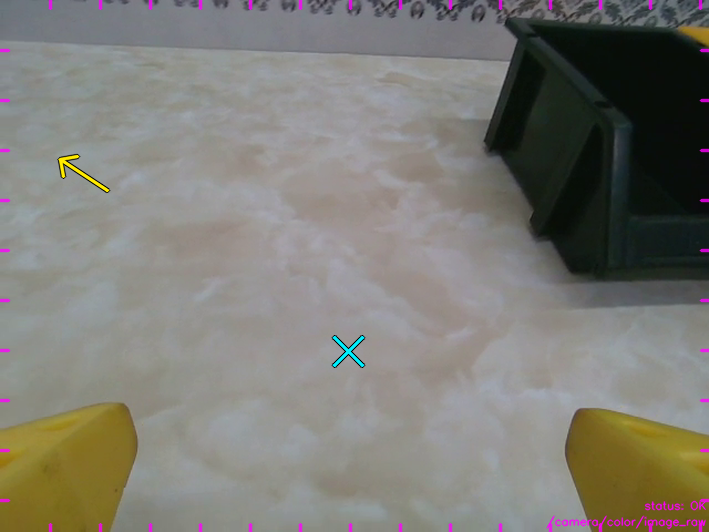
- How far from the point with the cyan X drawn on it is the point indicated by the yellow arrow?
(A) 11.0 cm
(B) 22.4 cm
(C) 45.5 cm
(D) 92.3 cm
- (B)
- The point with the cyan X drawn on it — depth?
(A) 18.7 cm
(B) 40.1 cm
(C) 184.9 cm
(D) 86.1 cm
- (A)
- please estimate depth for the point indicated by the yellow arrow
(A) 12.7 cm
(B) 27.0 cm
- (B)
